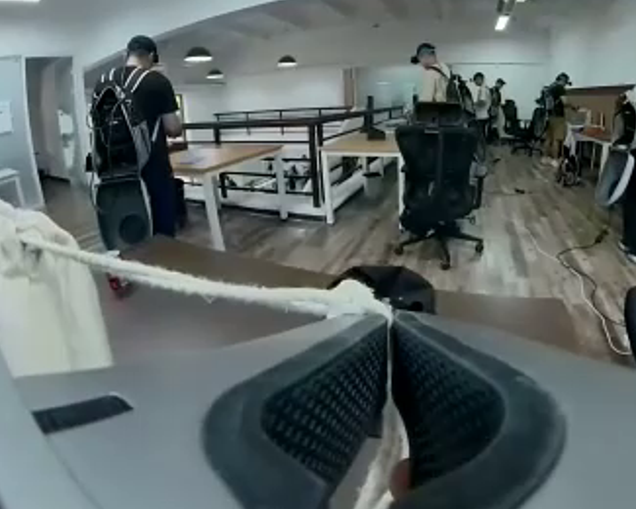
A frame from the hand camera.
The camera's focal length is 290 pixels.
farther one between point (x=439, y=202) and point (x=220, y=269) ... Point (x=439, y=202)
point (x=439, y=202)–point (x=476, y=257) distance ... 2ft
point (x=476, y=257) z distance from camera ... 6ft
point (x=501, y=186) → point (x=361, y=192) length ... 6ft
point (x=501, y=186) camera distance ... 10ft
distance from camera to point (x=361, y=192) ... 11ft
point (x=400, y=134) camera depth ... 5ft
